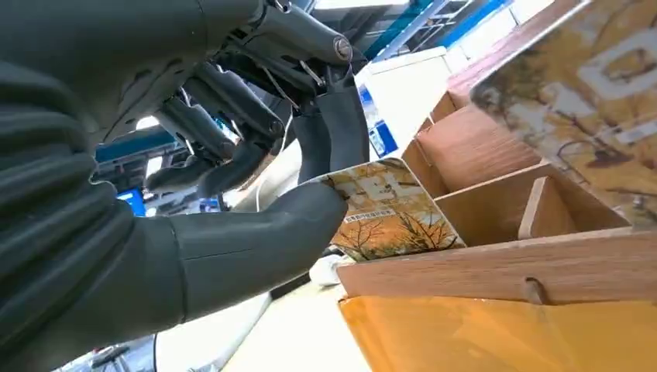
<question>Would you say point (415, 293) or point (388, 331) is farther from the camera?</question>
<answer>Point (388, 331)</answer>
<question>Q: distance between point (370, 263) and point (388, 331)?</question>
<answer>3 centimetres</answer>
